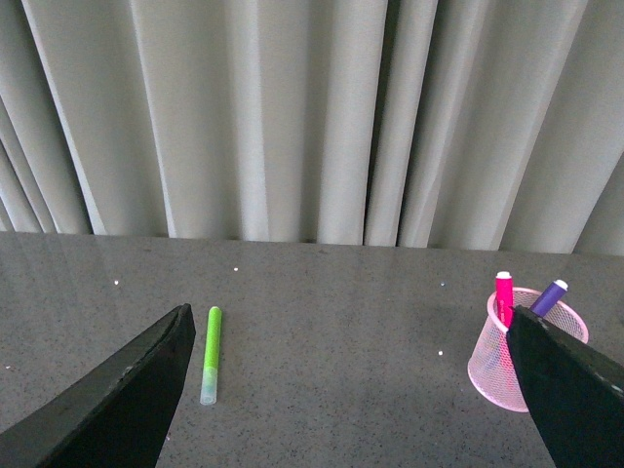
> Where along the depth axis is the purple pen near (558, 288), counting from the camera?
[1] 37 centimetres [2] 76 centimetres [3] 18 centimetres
1
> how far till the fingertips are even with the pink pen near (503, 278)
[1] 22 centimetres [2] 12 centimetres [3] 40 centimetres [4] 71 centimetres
1
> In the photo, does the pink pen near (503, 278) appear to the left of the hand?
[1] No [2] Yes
1
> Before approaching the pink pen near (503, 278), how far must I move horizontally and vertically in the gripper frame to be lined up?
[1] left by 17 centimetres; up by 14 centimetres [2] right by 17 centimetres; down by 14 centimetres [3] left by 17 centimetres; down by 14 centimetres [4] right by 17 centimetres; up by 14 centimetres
2
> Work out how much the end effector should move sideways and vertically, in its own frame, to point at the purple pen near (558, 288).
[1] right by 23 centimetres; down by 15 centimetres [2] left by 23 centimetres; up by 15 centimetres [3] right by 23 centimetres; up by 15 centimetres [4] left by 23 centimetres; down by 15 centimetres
1
